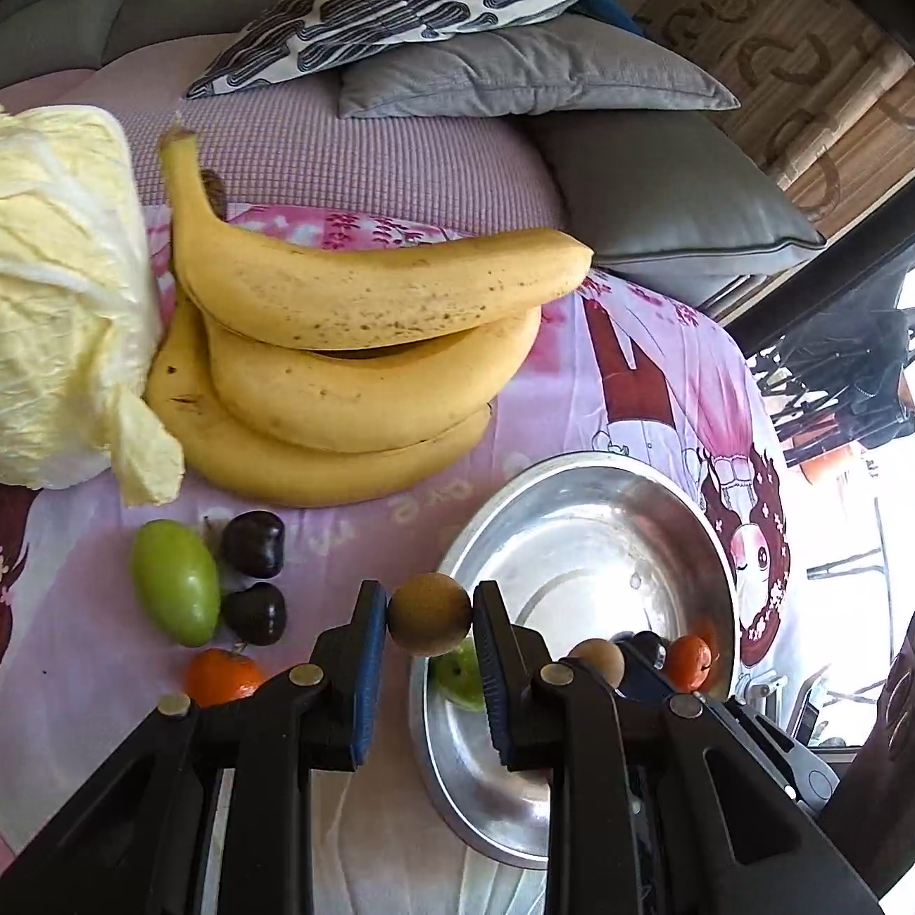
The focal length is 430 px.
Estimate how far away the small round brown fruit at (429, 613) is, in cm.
12.6
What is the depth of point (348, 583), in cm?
19.8
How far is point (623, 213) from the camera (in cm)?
32.2
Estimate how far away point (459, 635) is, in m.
0.120
